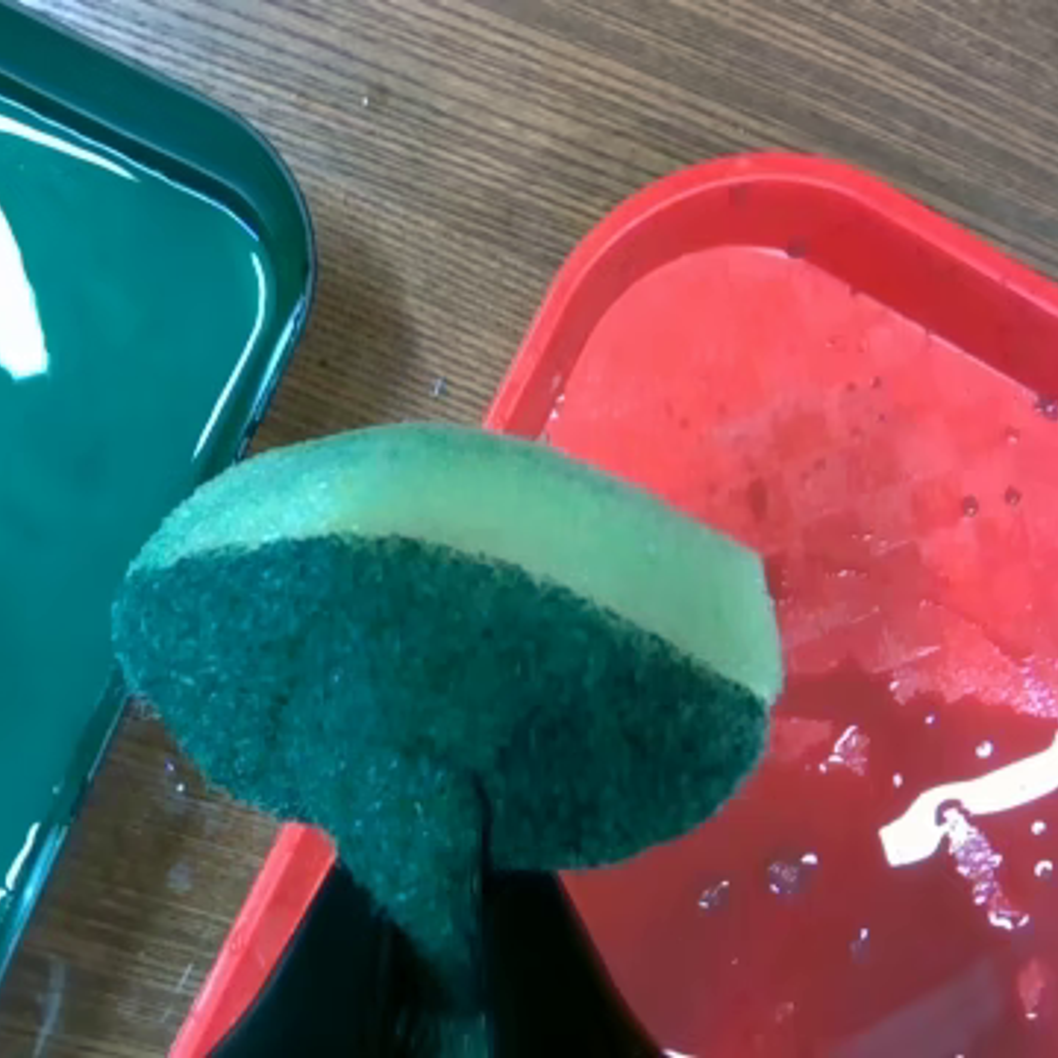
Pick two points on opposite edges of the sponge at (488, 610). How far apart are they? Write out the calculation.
Real size ≈ 3.8 cm
Edge pixels: (304, 821), (606, 476)
Size in the image = √((606 − 304)² + (821 − 476)²) = 459 px
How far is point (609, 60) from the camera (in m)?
0.19
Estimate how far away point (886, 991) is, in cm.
21.8
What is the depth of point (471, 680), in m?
0.07
